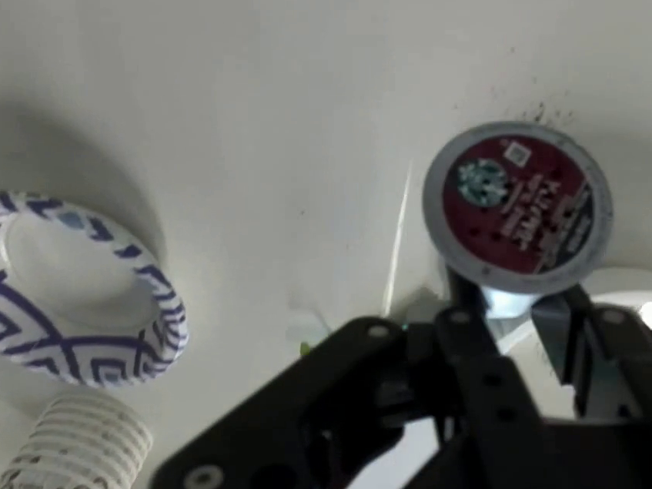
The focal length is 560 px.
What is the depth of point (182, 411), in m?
0.451
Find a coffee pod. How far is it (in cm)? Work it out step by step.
Position in the image: (519, 199)
Edge pixels: (424, 193), (611, 223)
Apparent span = sqrt((611 - 424)**2 + (223 - 193)**2) = 189 px
Physical span ~ 4.6 cm
Distance = focal length * physical span / apparent span = 560 * 4.6 / 189 = 13.6 cm
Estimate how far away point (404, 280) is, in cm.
33.9
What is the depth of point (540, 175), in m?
0.139
